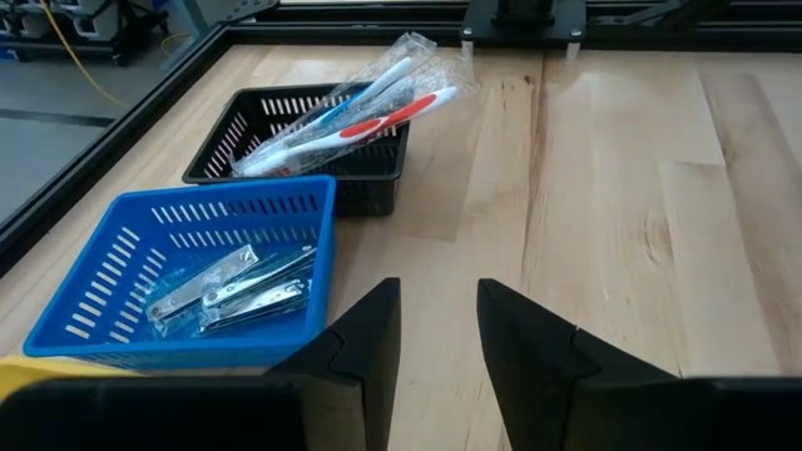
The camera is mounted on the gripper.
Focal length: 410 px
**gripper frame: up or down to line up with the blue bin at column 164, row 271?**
down

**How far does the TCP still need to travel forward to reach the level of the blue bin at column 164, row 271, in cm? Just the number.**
16.7

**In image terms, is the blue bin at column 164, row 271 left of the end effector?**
yes

